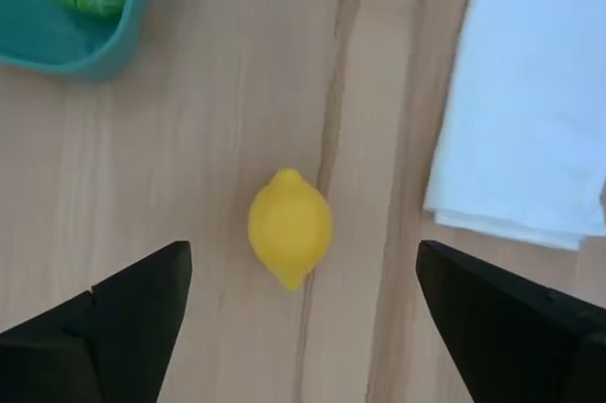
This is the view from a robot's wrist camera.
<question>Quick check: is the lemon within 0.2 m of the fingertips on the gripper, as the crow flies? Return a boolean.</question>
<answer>true</answer>
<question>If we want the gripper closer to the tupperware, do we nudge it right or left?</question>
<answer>left</answer>
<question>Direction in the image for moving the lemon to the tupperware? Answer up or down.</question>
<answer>up</answer>
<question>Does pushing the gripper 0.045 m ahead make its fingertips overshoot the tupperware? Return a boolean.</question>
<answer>false</answer>
